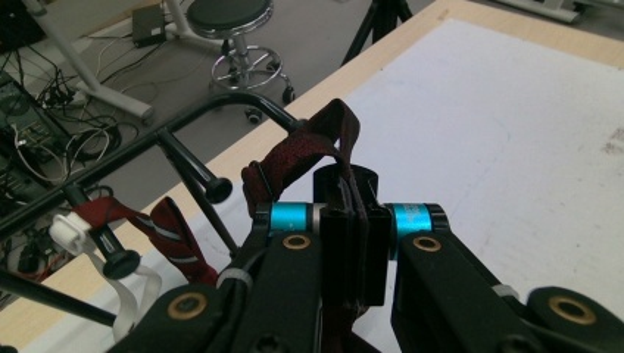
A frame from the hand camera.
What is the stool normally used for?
It is used for sitting on.
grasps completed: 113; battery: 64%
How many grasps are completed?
113 grasps have been completed.
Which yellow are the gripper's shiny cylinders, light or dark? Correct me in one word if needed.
Blue
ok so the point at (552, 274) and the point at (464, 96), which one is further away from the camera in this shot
The point at (464, 96).
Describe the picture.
A black robot gripper is over a table with a dark red strap and a black metal frame, with a stool and cables on the floor behind.
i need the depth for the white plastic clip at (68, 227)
Approximately 117 mm.
